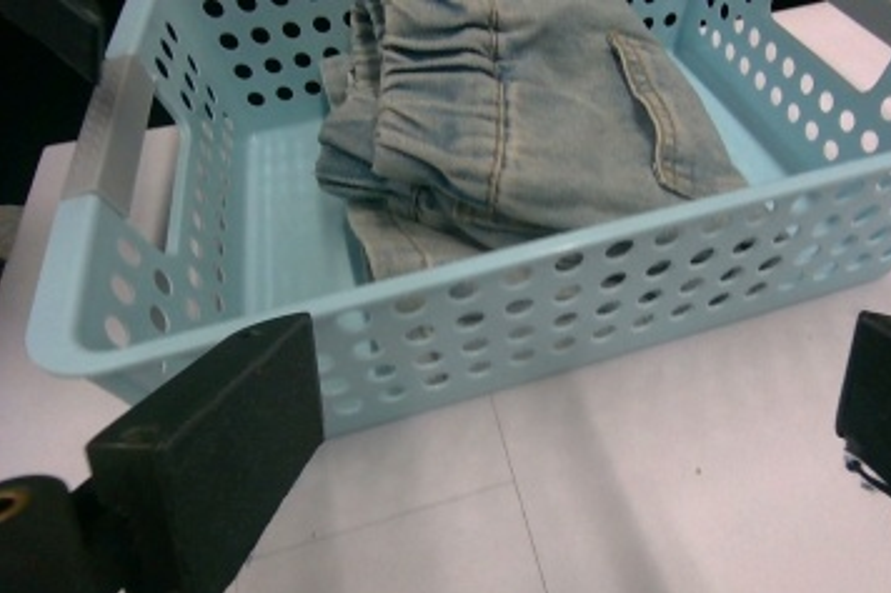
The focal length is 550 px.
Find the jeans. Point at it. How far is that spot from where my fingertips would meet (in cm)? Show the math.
Where the fingertips would meet: at (569, 341), depth ≈ 11.2 cm
Jeans: at (536, 113), depth ≈ 20.0 cm
Forward = object depth − fingertip depth = 20.0 − 11.2 = 8.8 cm
Right of the fingertips ≈ -0.5 cm
Down from the fingertips ≈ -7.7 cm
Straight-line distance = √(forward² + right² + down²) = √(8.8² + (-0.5)² + (-7.7)²) = 11.7 cm
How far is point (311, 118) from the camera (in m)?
0.300
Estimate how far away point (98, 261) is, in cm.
14.6
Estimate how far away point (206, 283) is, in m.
0.202
